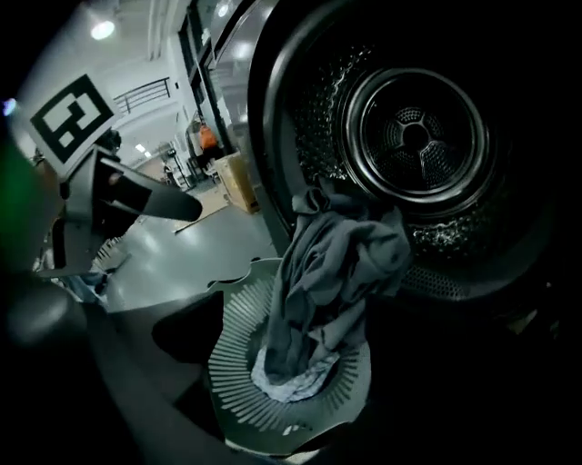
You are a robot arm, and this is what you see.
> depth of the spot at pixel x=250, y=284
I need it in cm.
34.2
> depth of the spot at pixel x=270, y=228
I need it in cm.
36.7
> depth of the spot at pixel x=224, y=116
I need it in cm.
193.1
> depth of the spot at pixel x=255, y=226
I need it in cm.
97.2
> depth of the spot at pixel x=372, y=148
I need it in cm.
45.0
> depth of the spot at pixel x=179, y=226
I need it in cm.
127.1
